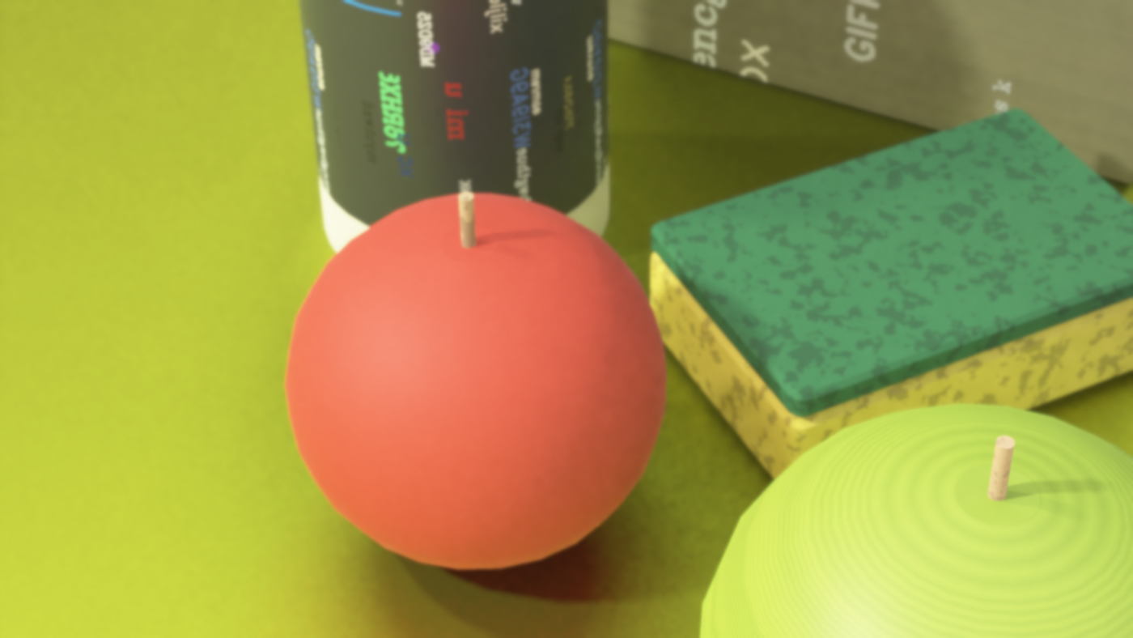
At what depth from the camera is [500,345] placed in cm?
35.0

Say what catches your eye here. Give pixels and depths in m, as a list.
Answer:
- sponge (901, 286): 0.407 m

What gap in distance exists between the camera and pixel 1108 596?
28.8 centimetres

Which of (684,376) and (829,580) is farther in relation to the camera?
(684,376)

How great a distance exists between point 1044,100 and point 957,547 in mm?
204

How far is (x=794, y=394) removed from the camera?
38.5cm

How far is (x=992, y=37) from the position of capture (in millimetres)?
468

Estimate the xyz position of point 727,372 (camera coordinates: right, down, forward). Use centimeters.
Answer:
(3.1, 1.0, 40.9)

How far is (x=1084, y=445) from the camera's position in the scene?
1.018ft

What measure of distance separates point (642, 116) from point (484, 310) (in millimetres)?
156

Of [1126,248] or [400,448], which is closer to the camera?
[400,448]

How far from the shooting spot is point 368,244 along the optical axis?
0.37m

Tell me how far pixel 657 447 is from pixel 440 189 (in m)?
0.07

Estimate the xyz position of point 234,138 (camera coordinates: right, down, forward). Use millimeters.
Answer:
(-77, -42, 494)

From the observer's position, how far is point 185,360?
17.13 inches

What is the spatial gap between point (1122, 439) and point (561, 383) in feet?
0.41

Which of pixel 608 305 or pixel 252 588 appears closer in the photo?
pixel 608 305

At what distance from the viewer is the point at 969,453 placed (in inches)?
11.98
